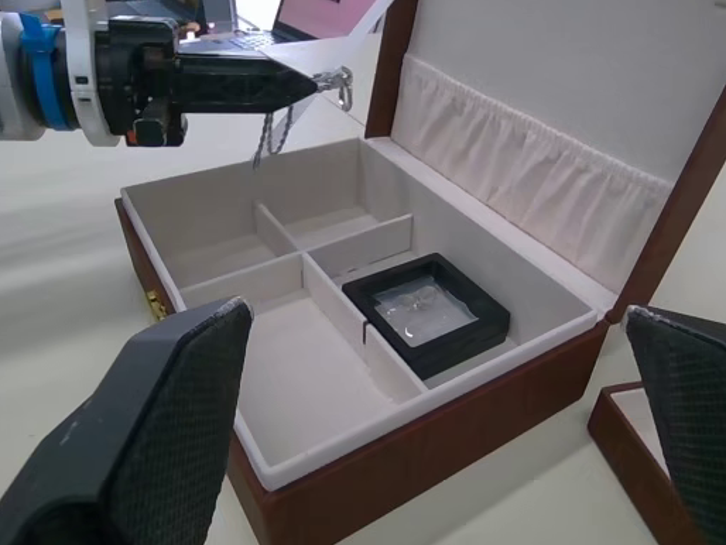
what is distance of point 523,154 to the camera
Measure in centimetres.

29.7 centimetres

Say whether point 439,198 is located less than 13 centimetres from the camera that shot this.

No

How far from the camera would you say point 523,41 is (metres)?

0.286 metres

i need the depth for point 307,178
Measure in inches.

14.9 inches

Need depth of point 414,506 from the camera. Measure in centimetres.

23.1 centimetres

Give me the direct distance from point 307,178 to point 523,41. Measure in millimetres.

165 millimetres

